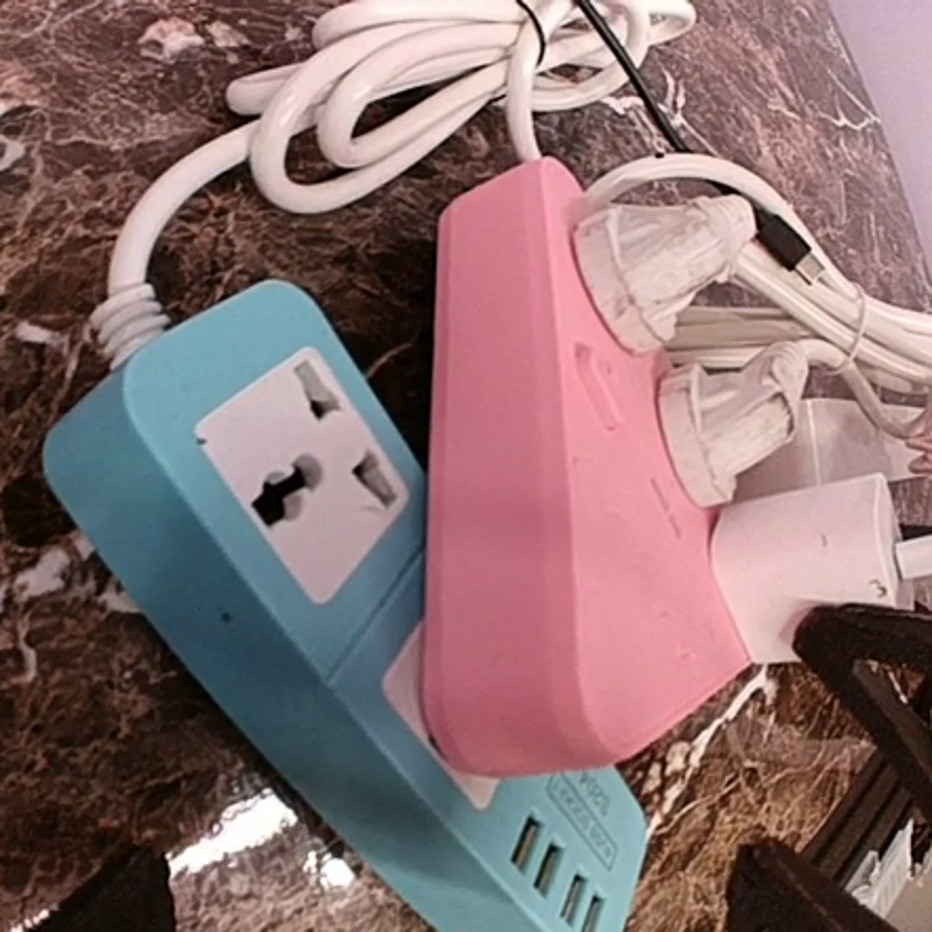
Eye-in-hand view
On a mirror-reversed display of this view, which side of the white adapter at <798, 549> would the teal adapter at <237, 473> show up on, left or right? Right
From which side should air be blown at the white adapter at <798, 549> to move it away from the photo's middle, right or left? Left
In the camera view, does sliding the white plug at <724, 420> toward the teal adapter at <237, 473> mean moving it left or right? Left
